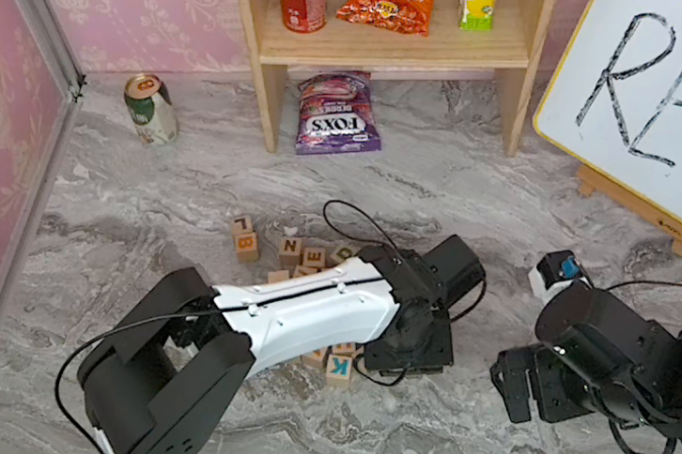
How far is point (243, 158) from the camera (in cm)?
112.5
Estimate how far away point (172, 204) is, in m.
1.064
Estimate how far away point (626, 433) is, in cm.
85.0
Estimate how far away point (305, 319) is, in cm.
54.6
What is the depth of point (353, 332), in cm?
60.7
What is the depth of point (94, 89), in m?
1.222
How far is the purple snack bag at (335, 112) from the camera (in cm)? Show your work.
Physical size ≈ 12.3 cm
Opposite edges: (298, 115), (372, 109)
Apparent size = sqrt((372 - 298)^2 + (115 - 109)^2) = 74 px
Focal length ≈ 700 px
Distance = focal length * physical size / apparent size = 700 * 12.3 / 74 = 116.4 cm
